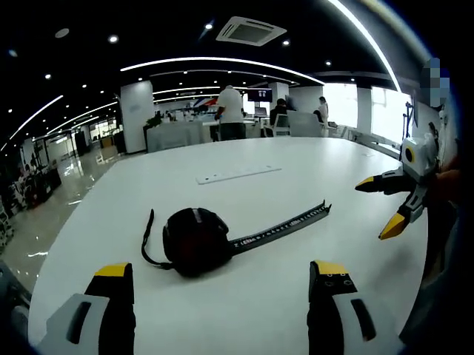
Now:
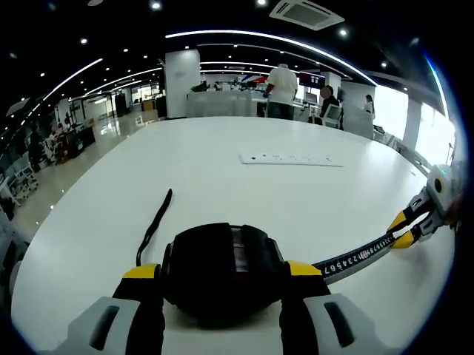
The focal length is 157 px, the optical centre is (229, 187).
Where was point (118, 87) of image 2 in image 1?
[77, 125]
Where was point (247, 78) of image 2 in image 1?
[199, 102]
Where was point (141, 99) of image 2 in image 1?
[100, 136]
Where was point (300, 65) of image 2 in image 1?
[248, 81]
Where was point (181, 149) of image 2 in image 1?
[151, 181]
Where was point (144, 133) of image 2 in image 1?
[115, 170]
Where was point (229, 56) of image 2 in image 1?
[180, 83]
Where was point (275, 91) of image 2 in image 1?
[226, 112]
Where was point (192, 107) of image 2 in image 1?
[152, 141]
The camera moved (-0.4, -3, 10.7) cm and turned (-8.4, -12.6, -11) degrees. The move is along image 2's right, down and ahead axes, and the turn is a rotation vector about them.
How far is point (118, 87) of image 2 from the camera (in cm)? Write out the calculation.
Match in image 1: (77, 125)
Lens distortion: too large to triangulate
Depth ≈ 406.9 cm
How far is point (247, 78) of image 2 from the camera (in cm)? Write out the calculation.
Match in image 1: (199, 102)
Lens distortion: too large to triangulate
Depth ≈ 502.8 cm
